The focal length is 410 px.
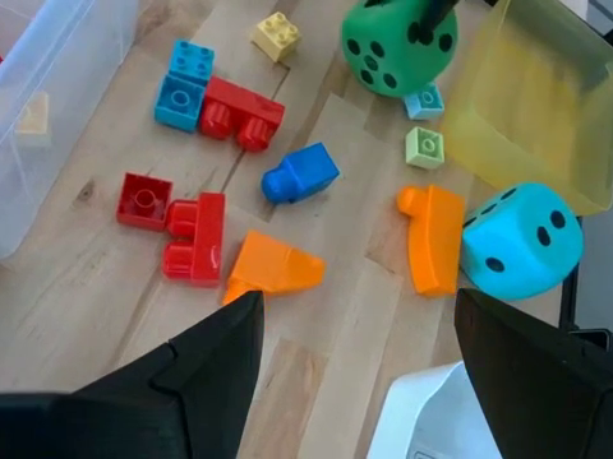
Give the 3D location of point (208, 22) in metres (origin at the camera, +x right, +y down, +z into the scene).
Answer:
(-0.089, -0.190, 0.382)

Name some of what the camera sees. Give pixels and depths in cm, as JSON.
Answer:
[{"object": "orange block", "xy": [271, 267], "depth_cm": 29.7}]

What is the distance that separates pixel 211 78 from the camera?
0.33m

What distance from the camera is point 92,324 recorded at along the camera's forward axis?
0.28 meters

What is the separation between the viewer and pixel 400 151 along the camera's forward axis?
1.359ft

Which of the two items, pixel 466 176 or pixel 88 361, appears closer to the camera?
pixel 88 361

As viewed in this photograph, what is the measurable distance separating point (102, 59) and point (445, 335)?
350 mm

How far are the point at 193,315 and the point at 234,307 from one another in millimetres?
220

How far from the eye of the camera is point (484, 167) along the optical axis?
42.5cm

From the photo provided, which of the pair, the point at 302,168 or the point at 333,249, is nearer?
the point at 302,168

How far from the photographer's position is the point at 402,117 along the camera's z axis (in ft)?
1.41

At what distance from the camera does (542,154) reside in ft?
1.59

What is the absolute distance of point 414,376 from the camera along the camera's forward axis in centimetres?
31.8

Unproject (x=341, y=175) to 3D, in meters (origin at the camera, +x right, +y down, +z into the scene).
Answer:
(0.033, -0.050, 0.381)

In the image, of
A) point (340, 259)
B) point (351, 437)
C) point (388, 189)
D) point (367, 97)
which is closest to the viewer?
point (351, 437)

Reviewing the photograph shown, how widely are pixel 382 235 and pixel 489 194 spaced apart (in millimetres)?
150

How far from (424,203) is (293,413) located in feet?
0.68

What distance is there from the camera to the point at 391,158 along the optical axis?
0.41 meters
